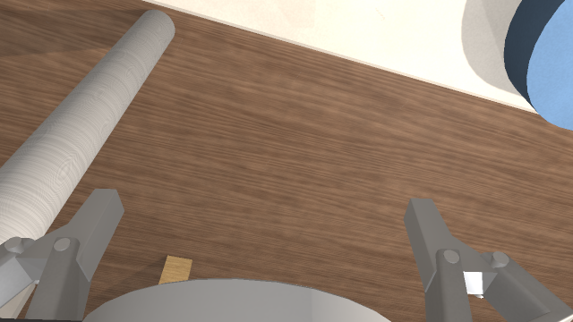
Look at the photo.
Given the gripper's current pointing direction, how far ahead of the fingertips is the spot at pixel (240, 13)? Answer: 1.7 inches
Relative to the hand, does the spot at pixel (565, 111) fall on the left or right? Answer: right
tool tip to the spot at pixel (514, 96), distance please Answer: 4.5 inches
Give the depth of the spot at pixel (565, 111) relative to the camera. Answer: 5.4 inches
